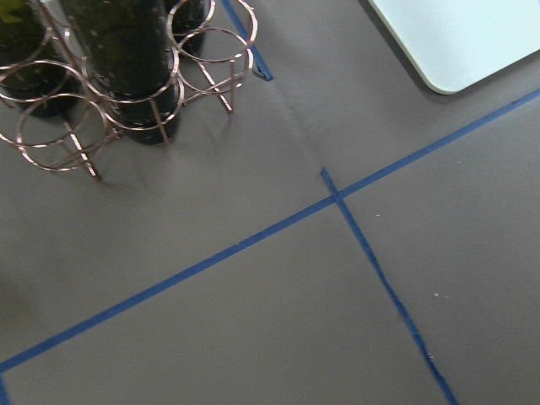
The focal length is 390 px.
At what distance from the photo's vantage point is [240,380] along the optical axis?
0.411 metres

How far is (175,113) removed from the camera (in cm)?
42.2

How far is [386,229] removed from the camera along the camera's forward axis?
0.475 meters

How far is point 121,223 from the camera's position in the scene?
17.19 inches

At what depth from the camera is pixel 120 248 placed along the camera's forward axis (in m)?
0.429

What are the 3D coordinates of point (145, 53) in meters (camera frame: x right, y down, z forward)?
(-0.103, -0.125, 0.325)

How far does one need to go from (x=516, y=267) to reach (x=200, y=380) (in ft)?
1.309

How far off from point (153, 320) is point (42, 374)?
11.6cm

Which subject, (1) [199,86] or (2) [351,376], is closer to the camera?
(2) [351,376]

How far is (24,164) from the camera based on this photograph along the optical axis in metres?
0.439

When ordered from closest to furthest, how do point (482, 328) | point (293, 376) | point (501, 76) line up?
1. point (293, 376)
2. point (482, 328)
3. point (501, 76)

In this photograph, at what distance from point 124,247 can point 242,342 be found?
165mm

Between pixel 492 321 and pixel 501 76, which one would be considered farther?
pixel 501 76

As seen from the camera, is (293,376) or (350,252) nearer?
(293,376)

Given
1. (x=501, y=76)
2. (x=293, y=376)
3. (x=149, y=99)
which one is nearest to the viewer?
(x=149, y=99)

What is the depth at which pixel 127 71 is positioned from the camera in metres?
0.334

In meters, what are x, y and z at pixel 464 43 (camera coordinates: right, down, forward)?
(0.278, -0.231, 0.561)

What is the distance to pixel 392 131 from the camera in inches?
20.07

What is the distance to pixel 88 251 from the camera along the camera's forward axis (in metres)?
0.424

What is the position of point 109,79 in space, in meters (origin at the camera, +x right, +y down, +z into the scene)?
(-0.142, -0.110, 0.346)

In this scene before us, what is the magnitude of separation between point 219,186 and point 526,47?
495 mm

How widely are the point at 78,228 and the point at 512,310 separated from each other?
512 millimetres

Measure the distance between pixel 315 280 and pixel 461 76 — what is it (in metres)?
0.354
